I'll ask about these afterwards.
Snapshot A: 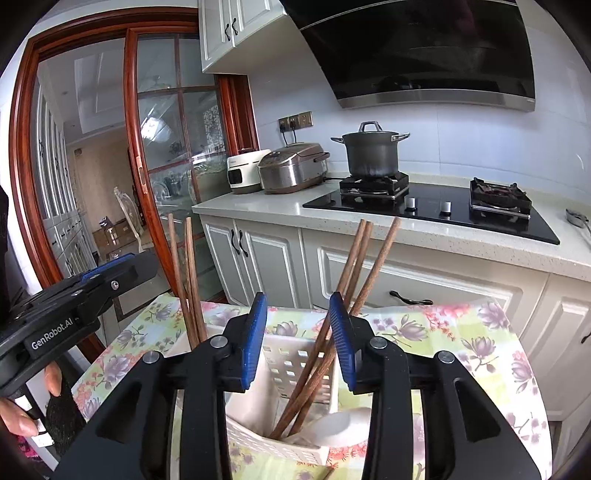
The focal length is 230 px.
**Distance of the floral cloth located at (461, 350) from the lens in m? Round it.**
0.26 m

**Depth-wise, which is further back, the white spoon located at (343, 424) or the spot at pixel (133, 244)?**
The spot at pixel (133, 244)

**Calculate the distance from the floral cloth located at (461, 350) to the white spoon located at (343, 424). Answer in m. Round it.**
0.27 m

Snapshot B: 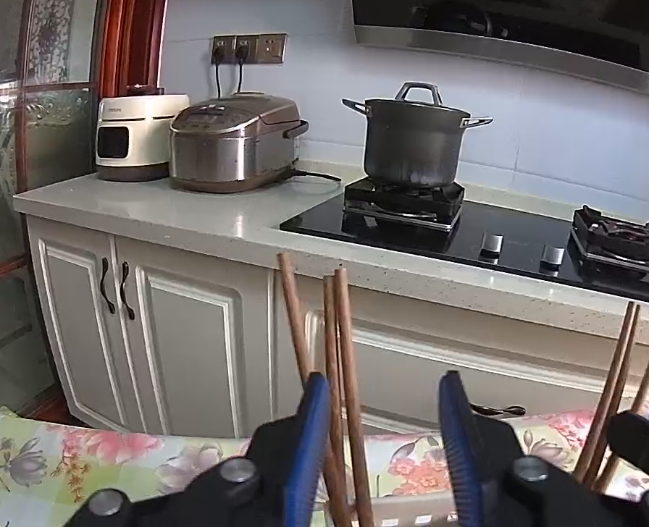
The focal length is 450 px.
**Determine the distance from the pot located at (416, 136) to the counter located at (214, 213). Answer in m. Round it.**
0.40 m

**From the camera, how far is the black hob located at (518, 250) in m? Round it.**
0.71 m

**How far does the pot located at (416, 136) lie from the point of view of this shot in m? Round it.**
0.78 m

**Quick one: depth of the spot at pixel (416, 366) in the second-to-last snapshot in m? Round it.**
0.07 m

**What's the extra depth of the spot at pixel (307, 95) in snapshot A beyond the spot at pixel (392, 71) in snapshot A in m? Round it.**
0.44 m

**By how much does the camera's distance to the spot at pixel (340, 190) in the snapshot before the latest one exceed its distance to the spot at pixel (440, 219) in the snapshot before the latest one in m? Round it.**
0.34 m

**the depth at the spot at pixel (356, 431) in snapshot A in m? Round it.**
0.11 m

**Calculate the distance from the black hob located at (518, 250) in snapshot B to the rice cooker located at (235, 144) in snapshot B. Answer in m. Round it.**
0.61 m

